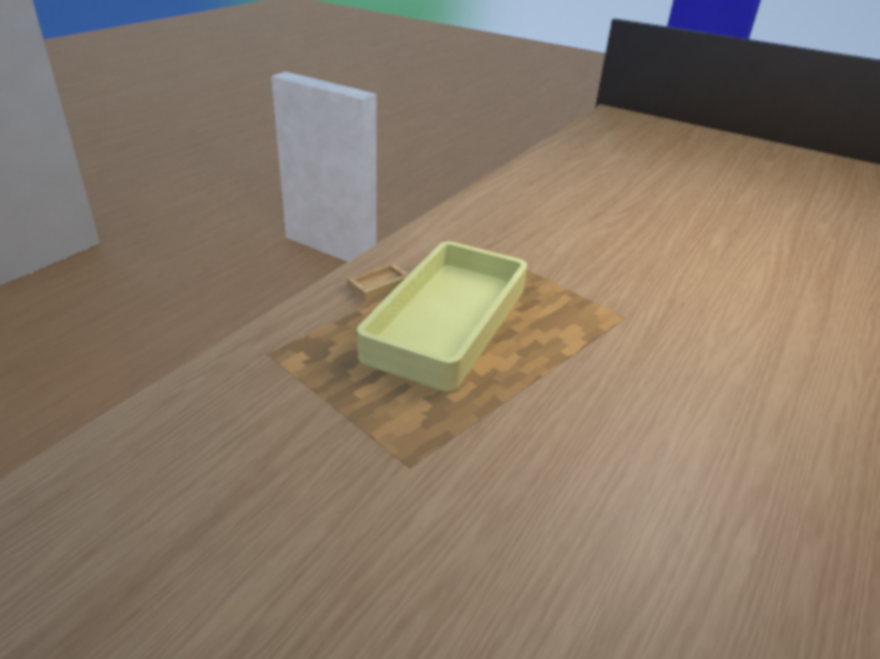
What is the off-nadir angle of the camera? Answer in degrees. 55 deg
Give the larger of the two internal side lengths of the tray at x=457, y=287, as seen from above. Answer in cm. 23.0 cm
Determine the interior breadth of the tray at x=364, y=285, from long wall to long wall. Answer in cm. 2.9 cm
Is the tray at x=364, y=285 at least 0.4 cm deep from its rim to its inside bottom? Yep
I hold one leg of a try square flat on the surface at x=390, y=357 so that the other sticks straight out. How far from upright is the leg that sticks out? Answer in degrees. 90 deg
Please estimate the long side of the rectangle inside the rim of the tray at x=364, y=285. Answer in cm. 6.0 cm
